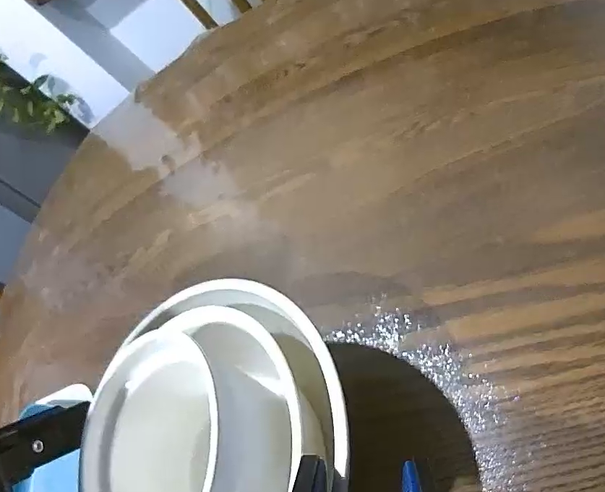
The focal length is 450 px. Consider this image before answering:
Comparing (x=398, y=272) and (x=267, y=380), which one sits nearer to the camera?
(x=267, y=380)

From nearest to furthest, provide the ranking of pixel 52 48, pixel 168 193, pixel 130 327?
pixel 130 327
pixel 168 193
pixel 52 48

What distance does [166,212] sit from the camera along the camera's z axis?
35.7 centimetres

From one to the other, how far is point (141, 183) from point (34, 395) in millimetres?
229

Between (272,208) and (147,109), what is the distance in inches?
14.80

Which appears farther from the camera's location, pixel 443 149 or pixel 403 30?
pixel 403 30

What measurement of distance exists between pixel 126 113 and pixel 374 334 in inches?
22.43

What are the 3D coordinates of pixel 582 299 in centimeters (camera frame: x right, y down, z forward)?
(10.7, 1.6, 14.7)

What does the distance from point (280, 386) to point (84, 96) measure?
1.53 meters

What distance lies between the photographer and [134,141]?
514 millimetres

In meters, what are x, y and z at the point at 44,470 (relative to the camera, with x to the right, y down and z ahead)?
(-0.201, 0.150, 0.261)

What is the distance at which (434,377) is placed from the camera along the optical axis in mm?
164

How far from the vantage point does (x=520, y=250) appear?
173mm

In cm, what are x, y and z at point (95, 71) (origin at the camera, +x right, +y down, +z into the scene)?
(-67.9, -60.6, 128.1)

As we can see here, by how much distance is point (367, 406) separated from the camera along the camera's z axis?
0.17 meters

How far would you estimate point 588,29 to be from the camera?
0.23 meters

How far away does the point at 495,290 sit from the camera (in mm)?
170

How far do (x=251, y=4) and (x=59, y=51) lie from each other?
624 millimetres

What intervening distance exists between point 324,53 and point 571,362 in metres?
0.32

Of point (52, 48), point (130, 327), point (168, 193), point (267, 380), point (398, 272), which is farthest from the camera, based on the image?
point (52, 48)

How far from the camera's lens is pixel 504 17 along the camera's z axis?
0.27 metres

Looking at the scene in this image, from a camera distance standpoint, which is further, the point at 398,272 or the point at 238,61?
the point at 238,61

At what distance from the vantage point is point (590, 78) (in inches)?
8.04
